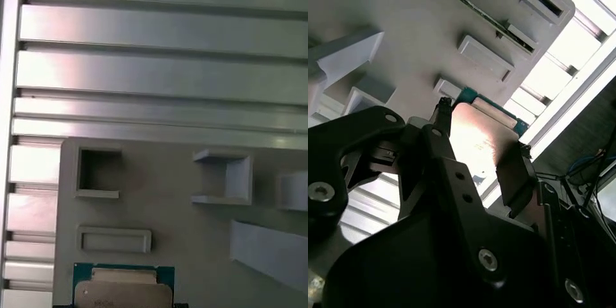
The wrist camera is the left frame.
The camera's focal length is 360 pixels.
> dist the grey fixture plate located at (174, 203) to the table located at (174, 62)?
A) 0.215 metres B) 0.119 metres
B)
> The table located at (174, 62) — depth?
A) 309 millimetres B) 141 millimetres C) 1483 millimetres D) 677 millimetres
A)
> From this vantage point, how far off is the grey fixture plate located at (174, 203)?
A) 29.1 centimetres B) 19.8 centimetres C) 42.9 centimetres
A)
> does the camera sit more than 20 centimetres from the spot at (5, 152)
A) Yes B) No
A)
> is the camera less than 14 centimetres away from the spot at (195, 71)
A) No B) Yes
A)
